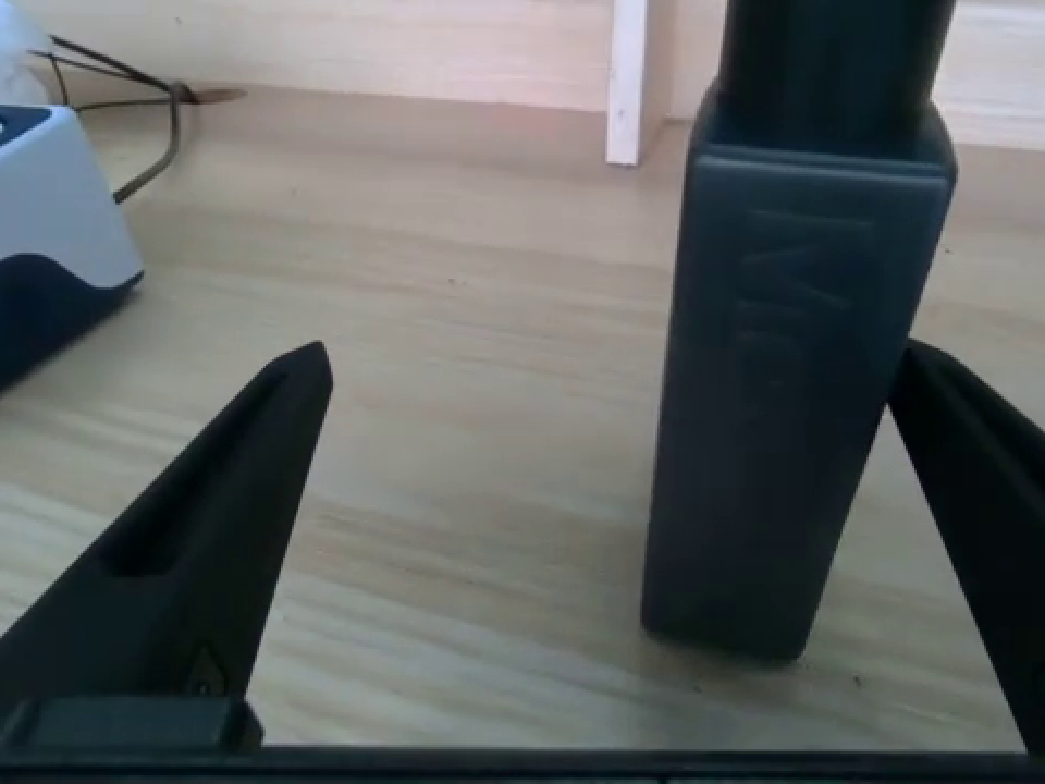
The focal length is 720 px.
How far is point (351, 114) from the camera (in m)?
0.490
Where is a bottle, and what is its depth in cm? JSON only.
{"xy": [819, 155], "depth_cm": 8.9}
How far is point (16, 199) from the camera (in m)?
0.227
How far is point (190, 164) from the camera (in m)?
0.413
